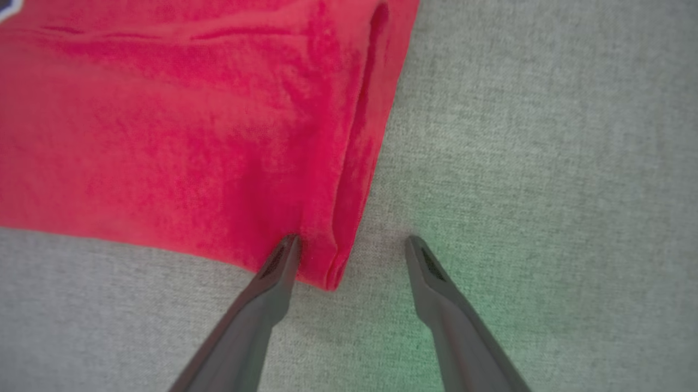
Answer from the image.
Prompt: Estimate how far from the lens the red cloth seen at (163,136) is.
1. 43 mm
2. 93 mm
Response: 2

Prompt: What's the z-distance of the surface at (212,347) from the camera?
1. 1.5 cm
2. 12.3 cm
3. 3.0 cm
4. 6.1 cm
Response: 4

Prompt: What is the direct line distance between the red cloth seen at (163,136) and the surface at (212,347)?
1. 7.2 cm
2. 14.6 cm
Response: 1

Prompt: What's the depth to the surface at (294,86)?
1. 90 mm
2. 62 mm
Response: 1

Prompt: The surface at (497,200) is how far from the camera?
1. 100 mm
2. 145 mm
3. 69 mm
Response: 1

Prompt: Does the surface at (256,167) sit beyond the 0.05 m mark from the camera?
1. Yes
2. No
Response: 1

